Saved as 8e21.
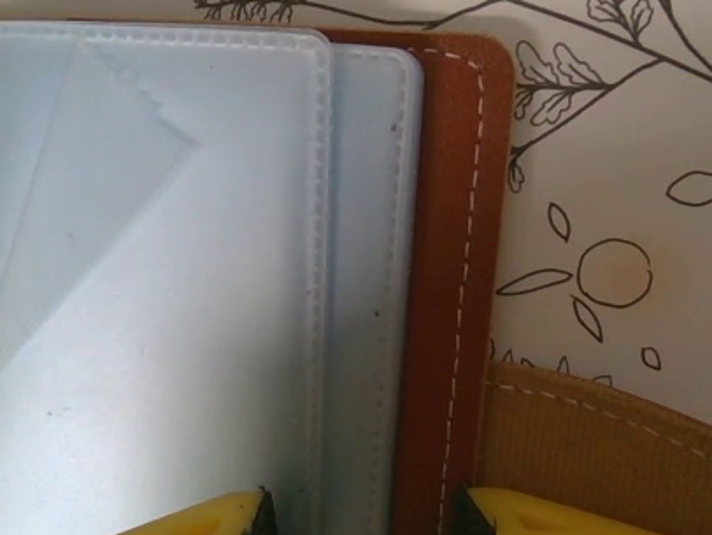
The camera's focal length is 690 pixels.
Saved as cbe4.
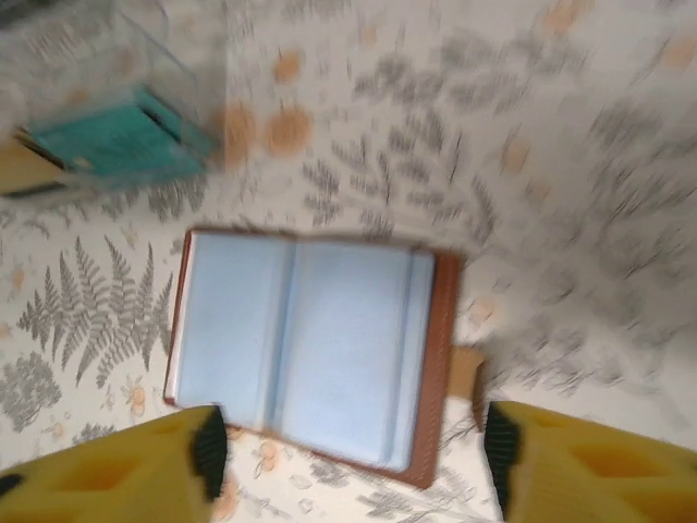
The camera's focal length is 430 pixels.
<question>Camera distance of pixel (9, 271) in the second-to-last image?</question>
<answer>9.6 cm</answer>
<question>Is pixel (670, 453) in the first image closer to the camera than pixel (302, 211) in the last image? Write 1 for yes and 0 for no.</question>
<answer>1</answer>
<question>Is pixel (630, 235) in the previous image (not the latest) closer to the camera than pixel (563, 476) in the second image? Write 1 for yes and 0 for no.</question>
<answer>0</answer>
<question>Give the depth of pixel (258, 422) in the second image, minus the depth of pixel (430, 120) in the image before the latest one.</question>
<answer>13.0 cm</answer>
